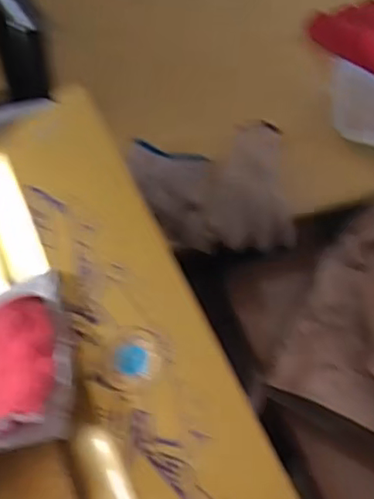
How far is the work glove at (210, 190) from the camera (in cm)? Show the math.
Edge pixels: (127, 162), (279, 162)
Actual span ≈ 19.0 cm
Span in pixels = 279 − 127 = 152 px
Focal length ≈ 590 px
Depth = focal length × actual span / span in pixels = 590 × 19.0 / 152 = 73.8 cm
